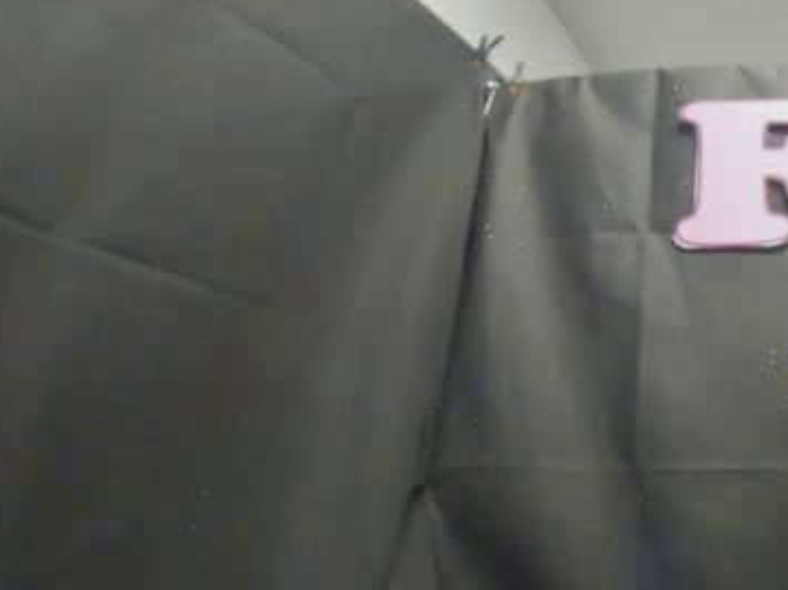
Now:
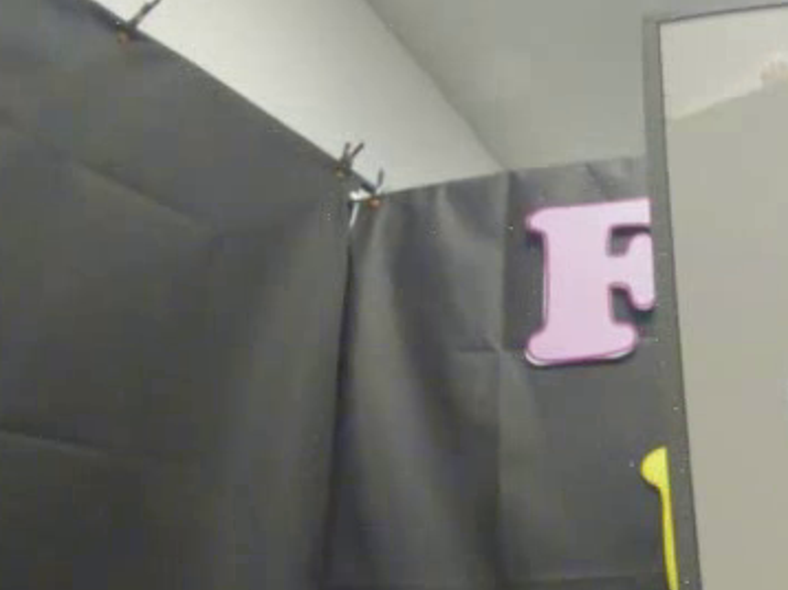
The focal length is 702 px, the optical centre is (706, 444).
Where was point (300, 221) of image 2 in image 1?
[435, 99]
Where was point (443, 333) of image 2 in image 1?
[584, 213]
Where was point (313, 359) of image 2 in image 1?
[444, 224]
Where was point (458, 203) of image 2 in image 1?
[604, 94]
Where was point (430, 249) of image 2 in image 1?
[572, 134]
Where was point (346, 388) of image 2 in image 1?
[473, 252]
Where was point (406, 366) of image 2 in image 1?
[534, 235]
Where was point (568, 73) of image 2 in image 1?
[682, 4]
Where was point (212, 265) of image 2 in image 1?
[363, 126]
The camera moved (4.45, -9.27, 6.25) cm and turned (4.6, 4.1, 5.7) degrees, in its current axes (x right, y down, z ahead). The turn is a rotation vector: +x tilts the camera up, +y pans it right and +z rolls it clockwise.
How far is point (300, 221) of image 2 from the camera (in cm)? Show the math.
Same point in image 1: (435, 99)
Lens distortion: too large to triangulate
Estimated depth ≈ 67.3 cm
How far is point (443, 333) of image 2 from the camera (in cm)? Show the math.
Same point in image 1: (584, 213)
Lens distortion: too large to triangulate
Estimated depth ≈ 69.2 cm
